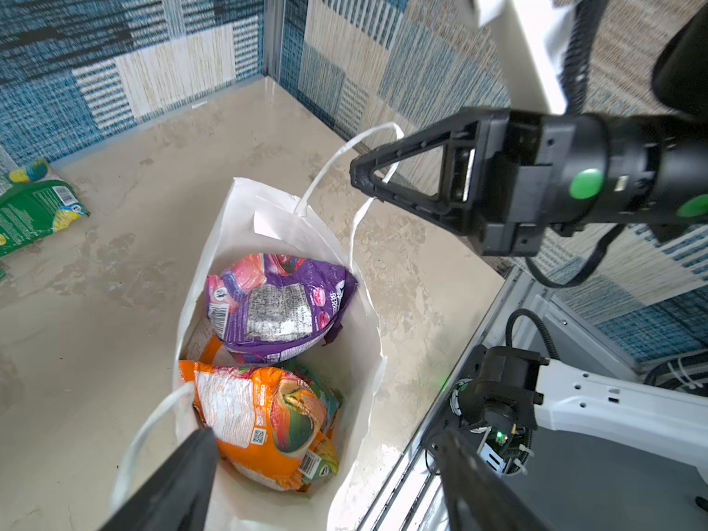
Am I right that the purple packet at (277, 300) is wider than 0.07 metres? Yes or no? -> Yes
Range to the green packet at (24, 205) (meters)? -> About 0.462 metres.
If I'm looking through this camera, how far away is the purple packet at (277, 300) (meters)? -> Roughly 0.281 metres.
